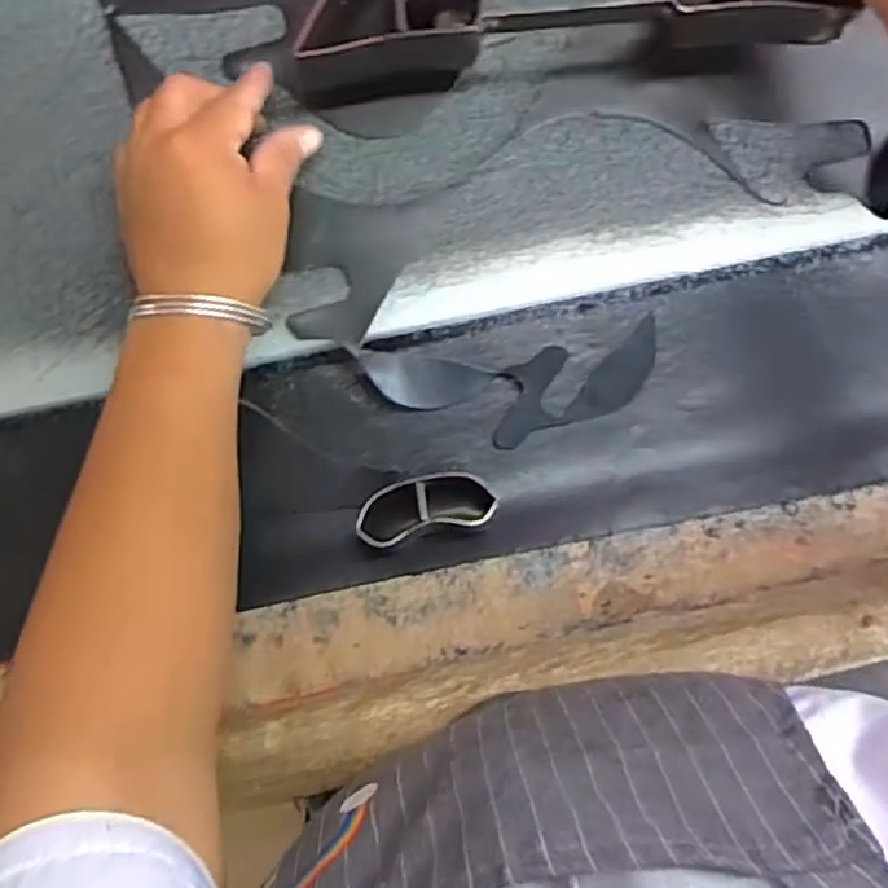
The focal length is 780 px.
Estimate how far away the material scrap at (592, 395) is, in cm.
46.7
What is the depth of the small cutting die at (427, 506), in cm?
44.3
